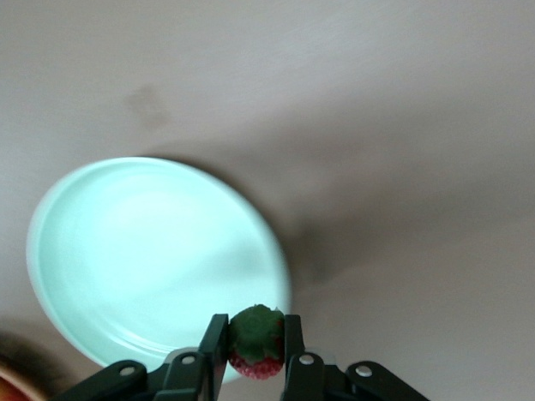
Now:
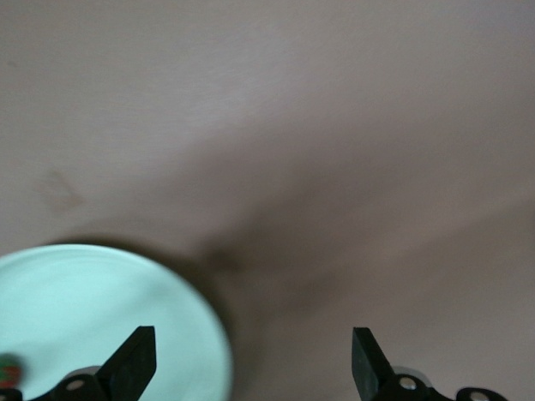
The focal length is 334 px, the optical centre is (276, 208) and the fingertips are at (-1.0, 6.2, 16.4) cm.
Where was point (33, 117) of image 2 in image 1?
[132, 29]
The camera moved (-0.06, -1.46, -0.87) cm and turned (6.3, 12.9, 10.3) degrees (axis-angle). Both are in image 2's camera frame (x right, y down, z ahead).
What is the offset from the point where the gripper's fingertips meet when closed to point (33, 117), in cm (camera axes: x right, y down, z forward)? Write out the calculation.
Match in image 1: (132, 29)
Lens distortion: small
Without the rotation = (132, 29) rotated by (-6.3, -12.9, -10.3) degrees = (11, 90)
Shift in y = 90 - 117 = -27 px
Pixels from centre = 90 - 208 = -118 px
Depth = (focal length × move down - pixels from centre × move ahead) / shift = (334 × (-1.46) - (-118) × (-0.87)) / (-27) = (-487.64 - 102.66) / (-27) = -590.3 / (-27) = 21.9 cm
Right of the camera ≈ -16.2 cm
Down from the camera ≈ -6.0 cm
Offset = (right, down, depth) - fingertips = (-16.2, -6.0, 21.9) - (-1.0, 6.2, 16.4) = (-15.2, -12.2, 5.5) cm
Is that point where the fingertips would close? no
